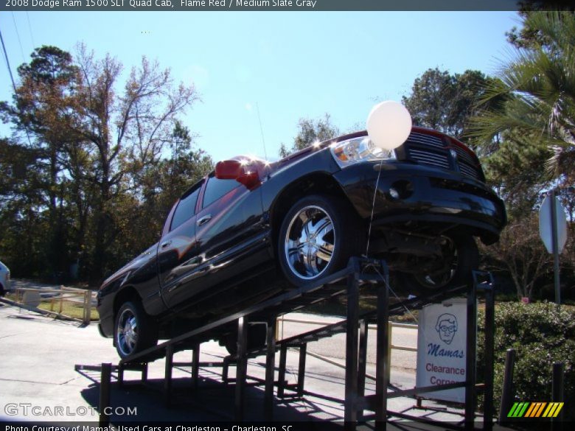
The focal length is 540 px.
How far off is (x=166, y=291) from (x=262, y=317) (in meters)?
1.41

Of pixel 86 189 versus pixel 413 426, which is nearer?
pixel 413 426

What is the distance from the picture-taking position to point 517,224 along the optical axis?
1946cm

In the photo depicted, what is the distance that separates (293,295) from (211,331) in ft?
6.42

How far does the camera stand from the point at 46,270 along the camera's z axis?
1393 inches

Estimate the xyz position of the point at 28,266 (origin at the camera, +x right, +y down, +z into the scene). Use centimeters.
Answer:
(-1839, 361, 3830)

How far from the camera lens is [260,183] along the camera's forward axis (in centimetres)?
463

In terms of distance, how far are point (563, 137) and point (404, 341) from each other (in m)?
5.36

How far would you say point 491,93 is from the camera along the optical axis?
8165 millimetres

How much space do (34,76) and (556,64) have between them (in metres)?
40.6

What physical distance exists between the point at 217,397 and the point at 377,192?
3909mm

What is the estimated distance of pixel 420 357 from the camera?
685cm

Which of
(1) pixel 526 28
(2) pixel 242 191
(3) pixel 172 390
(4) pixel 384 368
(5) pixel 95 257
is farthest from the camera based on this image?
(5) pixel 95 257

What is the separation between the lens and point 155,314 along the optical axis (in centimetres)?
616

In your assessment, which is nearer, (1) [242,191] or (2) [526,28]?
(1) [242,191]

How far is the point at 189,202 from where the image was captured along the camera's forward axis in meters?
6.02

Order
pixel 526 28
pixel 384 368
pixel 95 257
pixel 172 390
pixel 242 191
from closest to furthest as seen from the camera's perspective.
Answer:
pixel 384 368, pixel 242 191, pixel 172 390, pixel 526 28, pixel 95 257

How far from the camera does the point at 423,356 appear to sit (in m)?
6.82

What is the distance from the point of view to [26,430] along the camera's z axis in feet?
14.7

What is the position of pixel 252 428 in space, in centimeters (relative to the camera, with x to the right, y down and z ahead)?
(-30, 182, 461)

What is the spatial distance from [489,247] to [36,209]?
28.3m

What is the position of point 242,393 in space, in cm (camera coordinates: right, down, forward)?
(-39, 156, 470)

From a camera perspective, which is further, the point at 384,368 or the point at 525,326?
the point at 525,326
